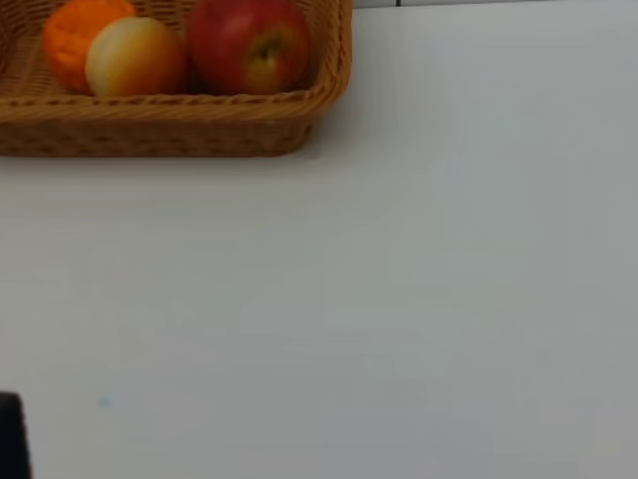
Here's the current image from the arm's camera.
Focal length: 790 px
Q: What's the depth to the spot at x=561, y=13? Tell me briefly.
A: From the viewpoint of this photo, the spot at x=561, y=13 is 66.9 cm away.
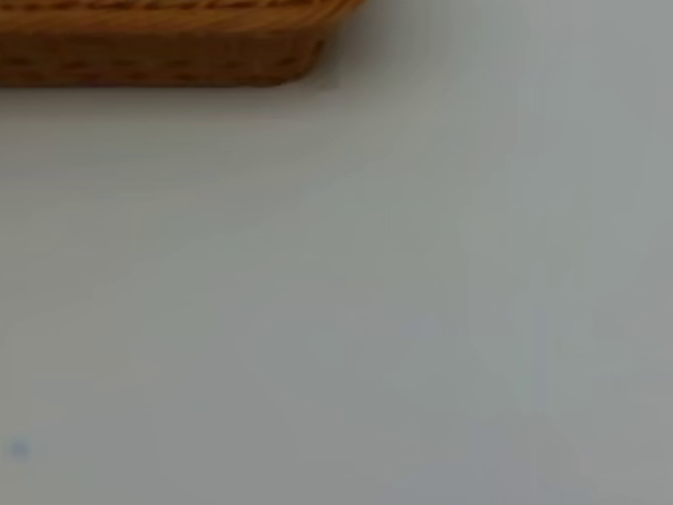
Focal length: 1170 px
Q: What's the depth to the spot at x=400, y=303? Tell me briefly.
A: From the viewpoint of this photo, the spot at x=400, y=303 is 47.2 cm away.
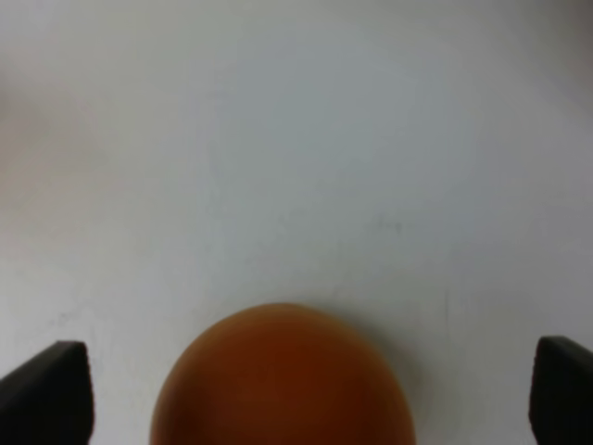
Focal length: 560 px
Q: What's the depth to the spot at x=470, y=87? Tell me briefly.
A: From the viewpoint of this photo, the spot at x=470, y=87 is 17.3 cm away.
